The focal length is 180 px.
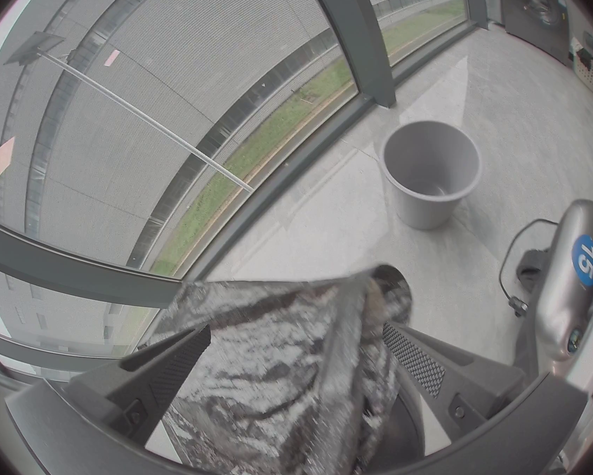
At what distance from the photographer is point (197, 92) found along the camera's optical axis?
42.7 cm

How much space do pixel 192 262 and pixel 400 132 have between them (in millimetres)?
1060

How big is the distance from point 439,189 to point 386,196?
18.0 centimetres

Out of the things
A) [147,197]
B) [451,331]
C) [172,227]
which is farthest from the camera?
[172,227]

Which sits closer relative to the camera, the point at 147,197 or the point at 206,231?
the point at 147,197

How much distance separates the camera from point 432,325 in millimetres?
399

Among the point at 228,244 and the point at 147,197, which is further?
the point at 228,244

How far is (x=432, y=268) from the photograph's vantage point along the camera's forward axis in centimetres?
44.4

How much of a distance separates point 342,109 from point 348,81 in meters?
0.134

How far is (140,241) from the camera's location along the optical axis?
0.653m

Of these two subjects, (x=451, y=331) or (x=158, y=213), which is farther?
(x=158, y=213)

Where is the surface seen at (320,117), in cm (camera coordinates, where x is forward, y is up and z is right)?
(71.9, 53.8, 10.6)

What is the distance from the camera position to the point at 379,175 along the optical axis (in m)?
0.603

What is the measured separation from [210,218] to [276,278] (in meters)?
0.420

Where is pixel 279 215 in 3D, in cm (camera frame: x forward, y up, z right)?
(77.5, 9.4, -7.3)

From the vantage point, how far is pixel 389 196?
56.5 cm

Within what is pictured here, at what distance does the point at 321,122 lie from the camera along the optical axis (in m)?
0.741

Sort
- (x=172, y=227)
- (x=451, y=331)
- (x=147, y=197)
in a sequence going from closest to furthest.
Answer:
1. (x=451, y=331)
2. (x=147, y=197)
3. (x=172, y=227)

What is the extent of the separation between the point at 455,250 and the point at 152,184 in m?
1.027

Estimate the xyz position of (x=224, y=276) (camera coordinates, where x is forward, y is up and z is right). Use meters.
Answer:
(0.839, -0.190, -0.350)

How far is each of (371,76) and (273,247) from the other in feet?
2.696

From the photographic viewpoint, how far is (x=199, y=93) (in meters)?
0.434

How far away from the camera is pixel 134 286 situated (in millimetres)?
680
